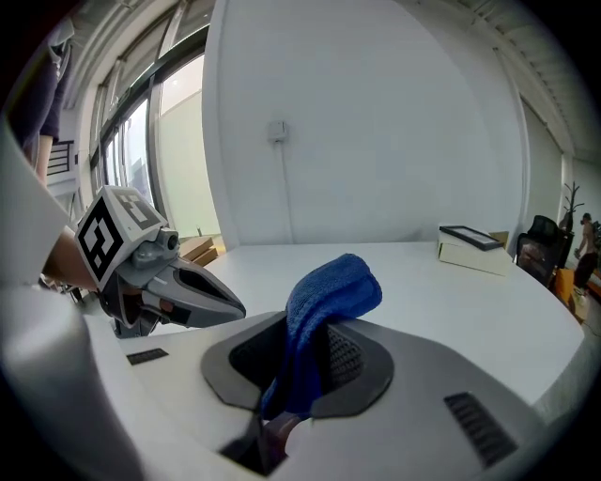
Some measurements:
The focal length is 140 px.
Question: does the spot at column 431, row 250 sit further than 0.3 m away from the lens
(Y/N)
Answer: Y

Question: Estimate how far from the lens the shut beak located at column 198, row 300 is. Give it in metres. Just the number.
Answer: 0.113

Question: Now determine: the spot at column 249, row 141 or the spot at column 268, row 322, which is farther from the camera?
Answer: spot at column 249, row 141

Question: From where this photo was taken, how far away is the spot at column 271, row 149 (metres)? Just the number.
Answer: 0.540

Question: What's the as-the-crow-flies distance from the spot at column 271, row 149 to the spot at column 431, row 250 (metres)? Just the number.
Answer: 0.741

Question: What's the depth of the spot at column 278, row 202 in this frame (metres)? Just the number.
Answer: 0.616

Question: I'm wondering how far the shut beak located at column 198, row 300 is from the spot at column 217, row 218. Give it in metres. Just the number.
Answer: 0.666

